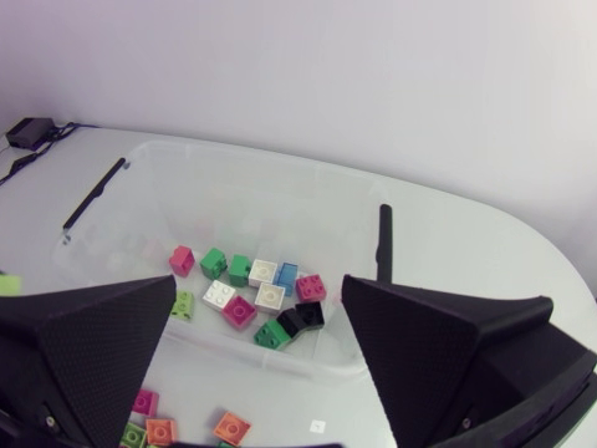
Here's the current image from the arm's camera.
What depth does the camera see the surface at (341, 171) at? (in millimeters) 272 mm
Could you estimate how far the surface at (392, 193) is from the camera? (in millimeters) 518 mm
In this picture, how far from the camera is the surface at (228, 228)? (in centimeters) 35.0 cm
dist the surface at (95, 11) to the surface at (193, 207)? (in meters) 0.541 m
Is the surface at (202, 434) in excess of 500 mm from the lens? no
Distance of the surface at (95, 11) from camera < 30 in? yes
